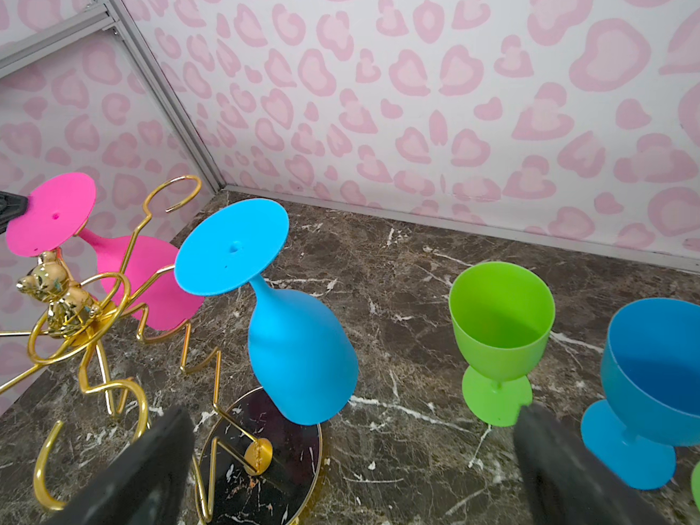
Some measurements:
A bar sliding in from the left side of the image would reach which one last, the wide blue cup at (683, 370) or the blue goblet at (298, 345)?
the wide blue cup
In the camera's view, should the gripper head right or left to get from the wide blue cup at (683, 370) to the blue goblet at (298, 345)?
left
